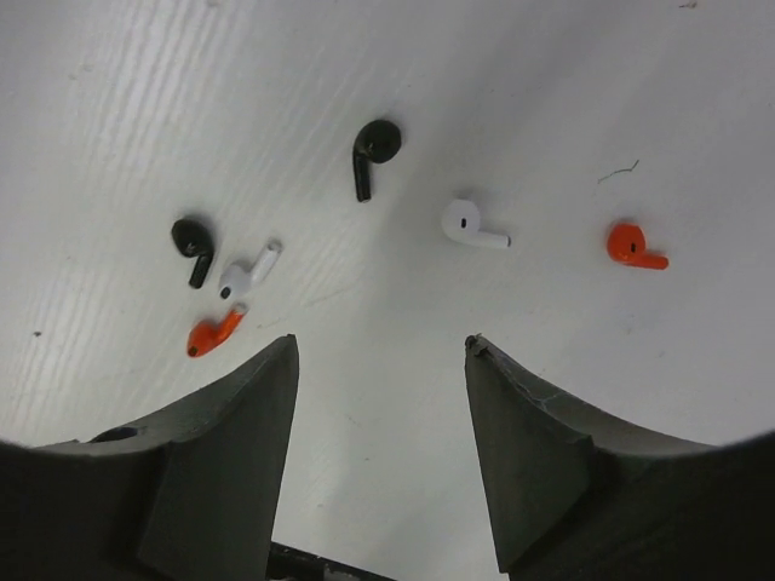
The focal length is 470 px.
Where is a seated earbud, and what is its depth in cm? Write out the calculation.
Position in the image: (191, 239)
Opposite edges: (185, 219), (206, 277)
Size in pixels = √((206 - 185)² + (277 - 219)²) = 62 px
True size ≈ 2.7 cm
Distance from the camera = focal length · true size / size in pixels = 470 · 2.7 / 62 = 20.5 cm
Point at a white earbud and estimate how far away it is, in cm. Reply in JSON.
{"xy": [461, 218], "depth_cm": 19.0}
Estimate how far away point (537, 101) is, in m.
0.173
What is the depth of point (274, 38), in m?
0.160
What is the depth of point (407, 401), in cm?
25.2
